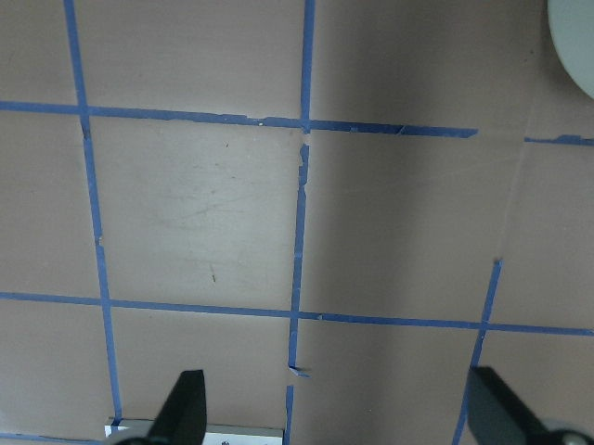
Q1. Is the surface at (385,430) nearer the camera than the surface at (33,247) is? Return a boolean.
A1. False

Q2. Is the surface at (25,405) nearer the camera than the surface at (280,108) is? Return a boolean.
A2. False

Q3. Let me check the distance from the surface at (25,405) to the surface at (540,289). I need it in centimeters. A rough figure will do.
A3. 71

Q4. Has the surface at (540,289) got more than 40 centimeters of space between it and the camera? Return a boolean.
A4. True

Q5. Report the depth value at the surface at (425,275). I need it in centimeters. A rough figure will do.
A5. 52

Q6. What is the distance between the camera and the surface at (277,315)? I need it in centimeters. A rough figure will do.
A6. 55

Q7. From the surface at (385,430), how far is the surface at (277,315)? I need it in centimeters. A rough figure will do.
A7. 24

